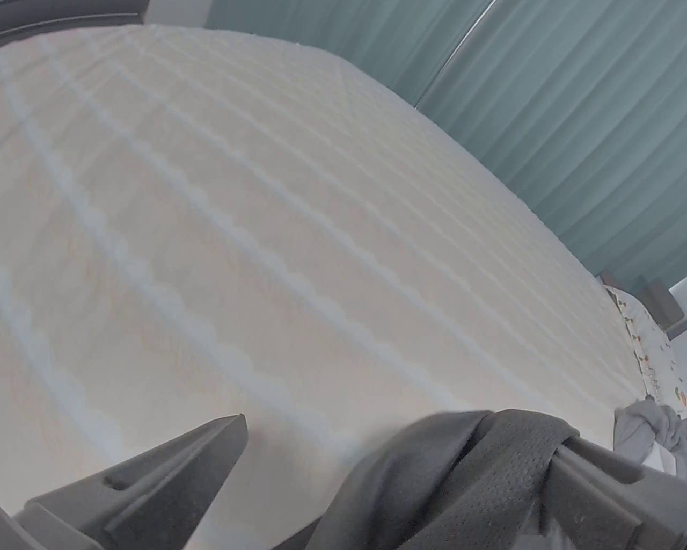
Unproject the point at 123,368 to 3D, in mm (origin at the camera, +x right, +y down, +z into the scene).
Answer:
(-118, 48, 124)

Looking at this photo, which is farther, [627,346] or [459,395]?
[627,346]

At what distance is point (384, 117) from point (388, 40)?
92.8 centimetres

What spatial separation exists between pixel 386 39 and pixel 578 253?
4.875ft

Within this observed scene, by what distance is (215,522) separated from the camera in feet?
0.33

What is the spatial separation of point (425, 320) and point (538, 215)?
1.36 metres

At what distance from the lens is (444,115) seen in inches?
47.43

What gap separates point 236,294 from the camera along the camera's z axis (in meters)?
0.18

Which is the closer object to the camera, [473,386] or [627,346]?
[473,386]

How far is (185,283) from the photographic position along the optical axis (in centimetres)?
16.9

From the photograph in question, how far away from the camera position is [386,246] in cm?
29.2

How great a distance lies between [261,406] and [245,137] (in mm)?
285

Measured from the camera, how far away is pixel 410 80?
1.19 metres

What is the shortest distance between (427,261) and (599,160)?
4.401 feet

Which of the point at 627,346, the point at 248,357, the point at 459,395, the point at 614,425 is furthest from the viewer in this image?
the point at 627,346

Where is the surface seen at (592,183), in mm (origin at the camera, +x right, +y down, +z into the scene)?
(1169, -453, 986)

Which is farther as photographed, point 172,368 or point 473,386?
point 473,386

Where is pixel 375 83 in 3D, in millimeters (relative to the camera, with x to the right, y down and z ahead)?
(109, -730, 936)

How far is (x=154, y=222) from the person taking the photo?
7.20 inches

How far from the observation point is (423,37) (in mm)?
1052

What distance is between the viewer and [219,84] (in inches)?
14.12

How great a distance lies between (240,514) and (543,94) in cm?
155.1

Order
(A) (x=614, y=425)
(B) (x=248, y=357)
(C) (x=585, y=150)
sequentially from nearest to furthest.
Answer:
1. (B) (x=248, y=357)
2. (A) (x=614, y=425)
3. (C) (x=585, y=150)
